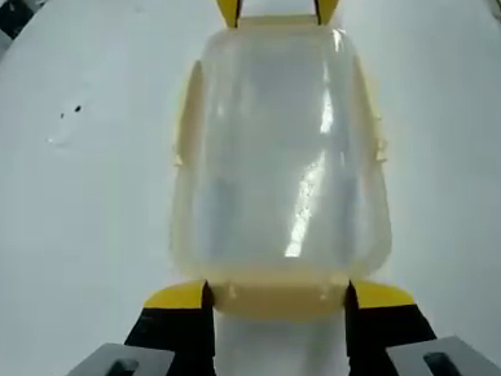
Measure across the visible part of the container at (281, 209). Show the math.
Real span: about 15.7 cm
Edges: (179, 167), (381, 167)
Apparent span = 381 - 179 = 202 px
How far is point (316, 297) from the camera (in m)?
0.10
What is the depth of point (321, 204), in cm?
18.7
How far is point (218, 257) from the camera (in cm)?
17.5
